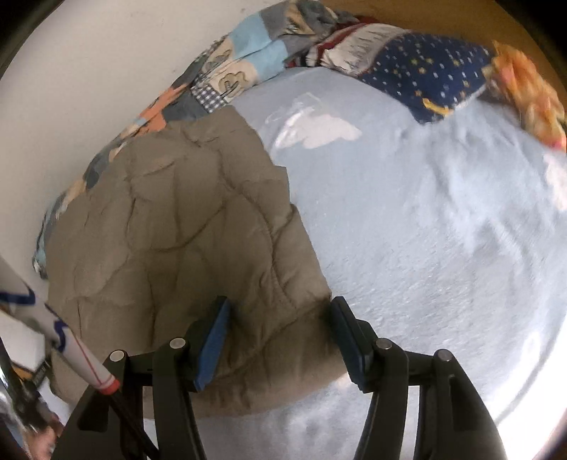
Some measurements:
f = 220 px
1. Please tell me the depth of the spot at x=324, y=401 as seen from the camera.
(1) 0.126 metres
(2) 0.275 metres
(1) 0.126 metres
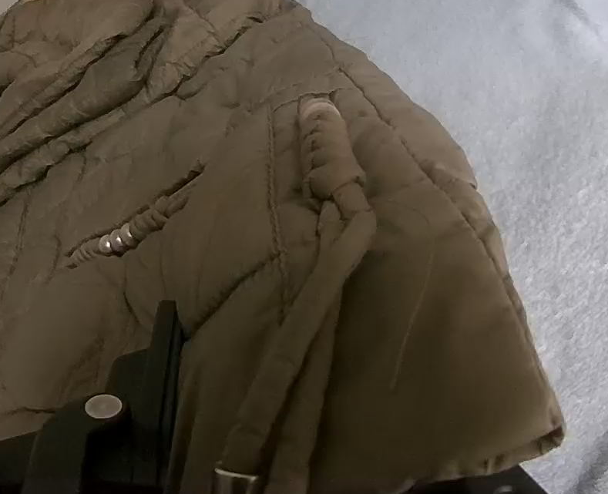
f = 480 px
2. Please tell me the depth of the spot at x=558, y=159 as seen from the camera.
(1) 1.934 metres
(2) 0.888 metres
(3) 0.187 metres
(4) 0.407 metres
(3) 0.187 metres
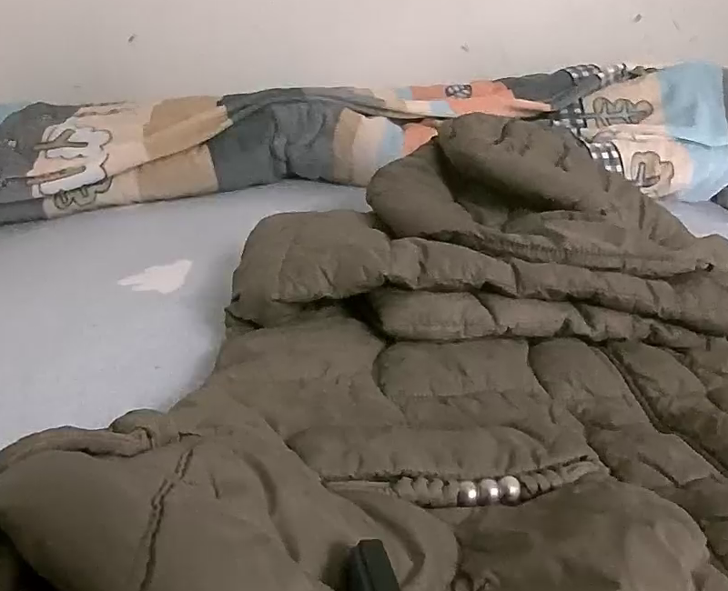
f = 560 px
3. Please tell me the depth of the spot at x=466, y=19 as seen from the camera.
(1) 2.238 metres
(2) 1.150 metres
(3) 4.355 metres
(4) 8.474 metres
(2) 1.150 metres
